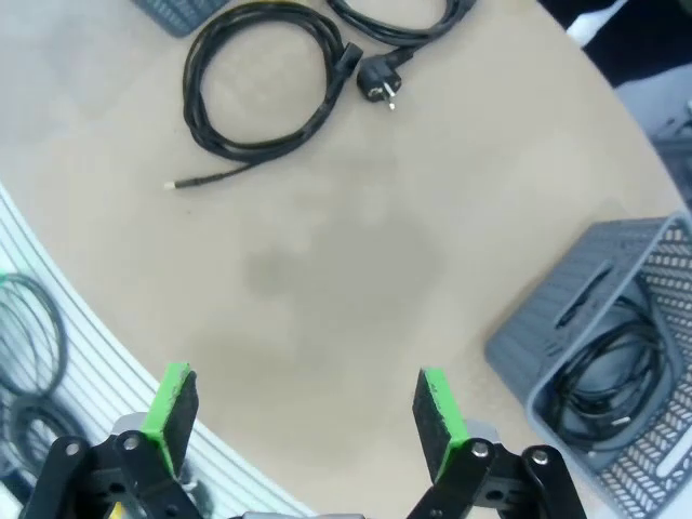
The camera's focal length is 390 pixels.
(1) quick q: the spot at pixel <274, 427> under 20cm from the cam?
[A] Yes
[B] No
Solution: [B] No
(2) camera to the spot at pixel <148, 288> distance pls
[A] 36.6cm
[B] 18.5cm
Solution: [A] 36.6cm
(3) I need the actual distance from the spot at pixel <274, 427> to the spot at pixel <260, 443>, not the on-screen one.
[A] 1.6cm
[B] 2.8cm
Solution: [B] 2.8cm
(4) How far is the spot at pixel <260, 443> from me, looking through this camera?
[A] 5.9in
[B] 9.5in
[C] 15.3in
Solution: [C] 15.3in
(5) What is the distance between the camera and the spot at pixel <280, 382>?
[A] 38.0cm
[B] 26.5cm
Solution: [A] 38.0cm
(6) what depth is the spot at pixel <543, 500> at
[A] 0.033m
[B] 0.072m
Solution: [B] 0.072m
